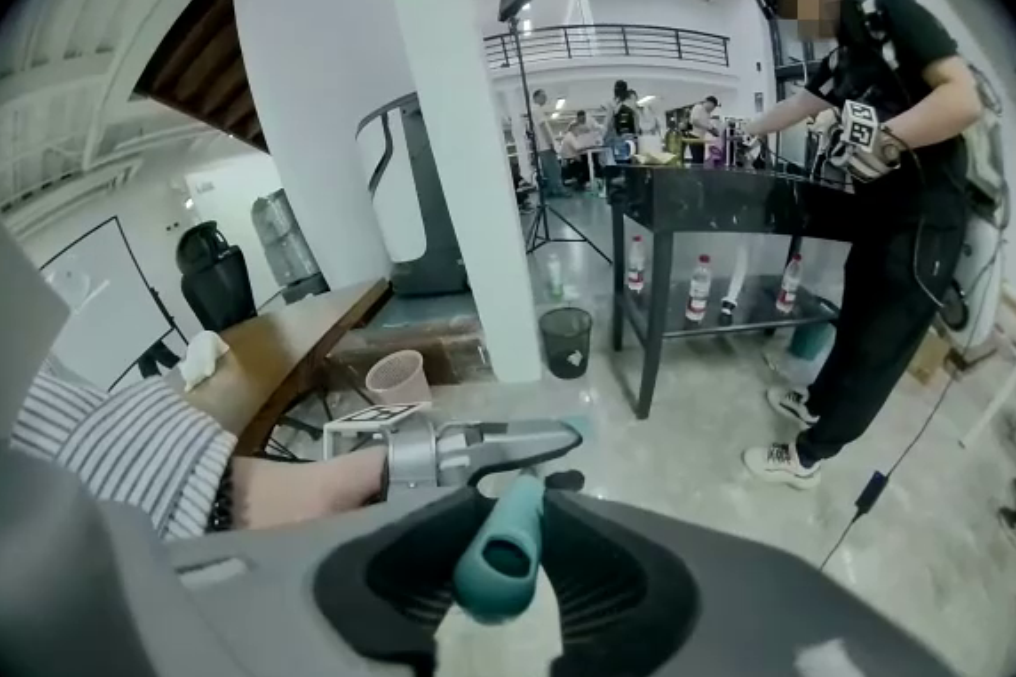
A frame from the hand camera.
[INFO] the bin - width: 20.6 centimetres
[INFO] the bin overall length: 33.5 centimetres
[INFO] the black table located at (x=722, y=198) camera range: 47.2 centimetres
